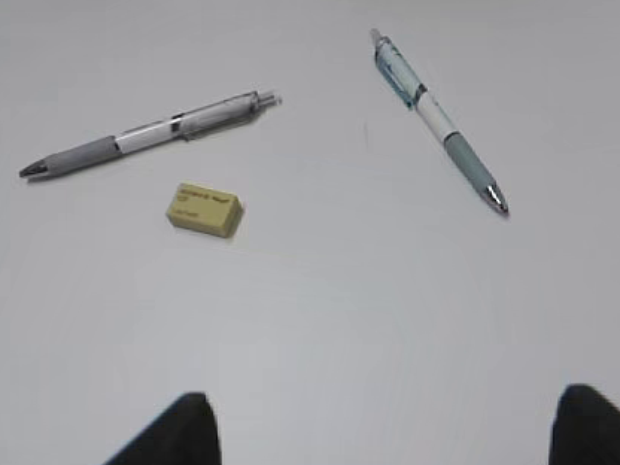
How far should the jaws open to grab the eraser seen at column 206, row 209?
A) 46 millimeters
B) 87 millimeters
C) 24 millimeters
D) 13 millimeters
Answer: C
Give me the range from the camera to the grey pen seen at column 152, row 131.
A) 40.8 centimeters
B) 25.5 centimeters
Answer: A
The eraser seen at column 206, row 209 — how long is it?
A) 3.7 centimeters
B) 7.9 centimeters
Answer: A
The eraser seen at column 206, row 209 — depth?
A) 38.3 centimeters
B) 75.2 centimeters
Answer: A
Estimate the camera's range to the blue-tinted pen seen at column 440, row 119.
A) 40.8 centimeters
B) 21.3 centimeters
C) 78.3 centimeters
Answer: A
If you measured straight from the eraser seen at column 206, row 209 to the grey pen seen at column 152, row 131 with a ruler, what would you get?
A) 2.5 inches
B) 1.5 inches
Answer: A
